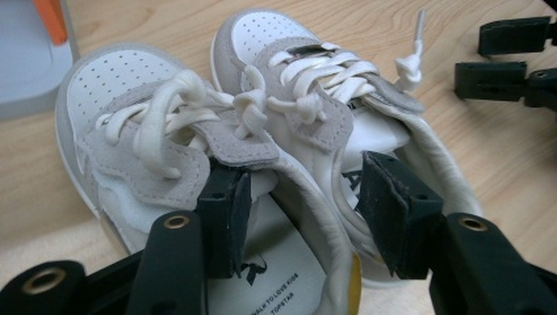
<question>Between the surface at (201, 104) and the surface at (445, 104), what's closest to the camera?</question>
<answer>surface at (201, 104)</answer>
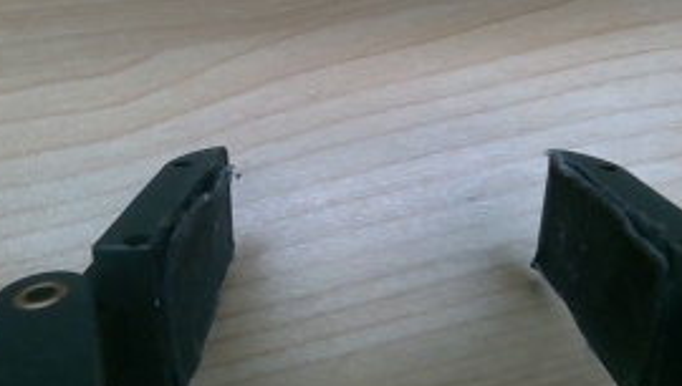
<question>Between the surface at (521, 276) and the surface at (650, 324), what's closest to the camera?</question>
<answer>surface at (650, 324)</answer>
